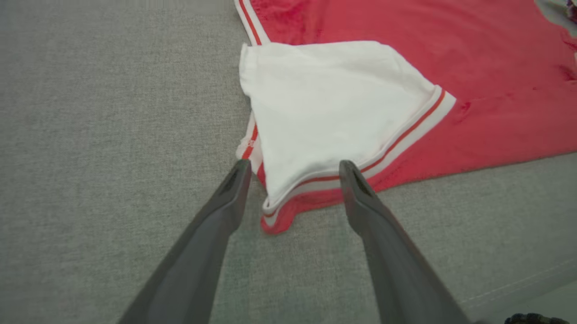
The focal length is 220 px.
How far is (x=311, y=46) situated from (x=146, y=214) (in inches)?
6.08

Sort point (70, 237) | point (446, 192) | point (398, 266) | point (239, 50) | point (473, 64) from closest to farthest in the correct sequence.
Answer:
point (398, 266) < point (70, 237) < point (446, 192) < point (239, 50) < point (473, 64)

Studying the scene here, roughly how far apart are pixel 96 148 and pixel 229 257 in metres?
0.102

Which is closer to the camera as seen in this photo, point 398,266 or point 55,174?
point 398,266

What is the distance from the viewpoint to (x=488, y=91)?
0.613 ft

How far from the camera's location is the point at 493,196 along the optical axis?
0.496 ft

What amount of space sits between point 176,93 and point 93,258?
0.351 ft

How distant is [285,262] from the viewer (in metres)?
0.120

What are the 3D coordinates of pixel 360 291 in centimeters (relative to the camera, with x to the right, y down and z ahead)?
(4.0, 7.7, 12.1)

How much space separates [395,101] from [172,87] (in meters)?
0.155

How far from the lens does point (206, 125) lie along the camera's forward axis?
14.3 centimetres

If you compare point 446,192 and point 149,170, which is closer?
point 149,170

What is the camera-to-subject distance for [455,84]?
0.614 feet

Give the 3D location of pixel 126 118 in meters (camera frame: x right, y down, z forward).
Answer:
(-0.103, -0.023, 0.139)

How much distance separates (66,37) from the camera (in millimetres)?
167

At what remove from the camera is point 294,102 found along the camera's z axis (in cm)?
14.5

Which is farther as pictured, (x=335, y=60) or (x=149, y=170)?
(x=335, y=60)

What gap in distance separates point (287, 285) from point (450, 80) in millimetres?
208

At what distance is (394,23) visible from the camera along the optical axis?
21.4 centimetres

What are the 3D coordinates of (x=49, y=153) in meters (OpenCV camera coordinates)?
(-0.141, 0.000, 0.123)

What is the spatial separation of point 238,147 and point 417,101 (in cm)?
12.6

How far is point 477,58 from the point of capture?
20.5cm

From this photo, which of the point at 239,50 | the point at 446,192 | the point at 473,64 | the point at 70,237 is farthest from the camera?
the point at 473,64
